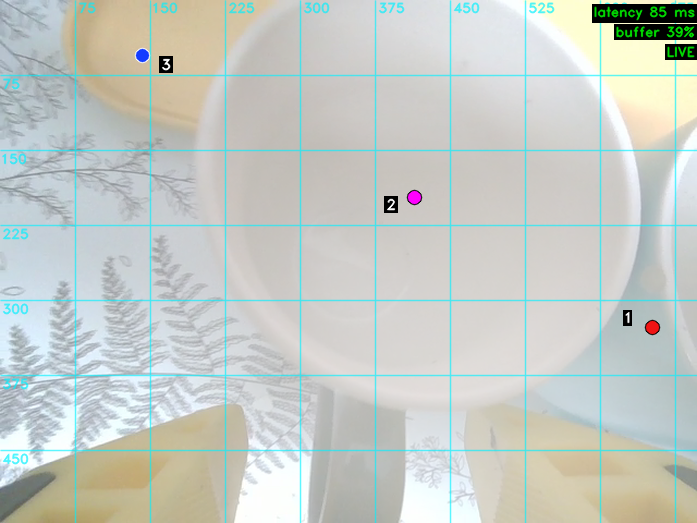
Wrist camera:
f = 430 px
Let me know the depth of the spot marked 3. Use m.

around 0.171 meters

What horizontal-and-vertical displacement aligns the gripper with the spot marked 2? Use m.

right: 0.019 meters; up: 0.033 meters

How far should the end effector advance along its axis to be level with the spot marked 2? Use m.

around 0.059 meters

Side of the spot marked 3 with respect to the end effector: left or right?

left

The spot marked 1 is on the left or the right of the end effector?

right

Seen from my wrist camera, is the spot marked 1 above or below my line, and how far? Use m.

up: 0.028 meters

